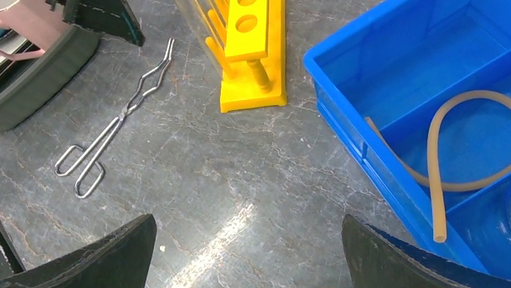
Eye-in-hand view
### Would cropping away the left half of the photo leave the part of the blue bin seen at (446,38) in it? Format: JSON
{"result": "yes"}

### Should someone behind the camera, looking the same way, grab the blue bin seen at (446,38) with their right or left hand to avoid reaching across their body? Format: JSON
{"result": "right"}

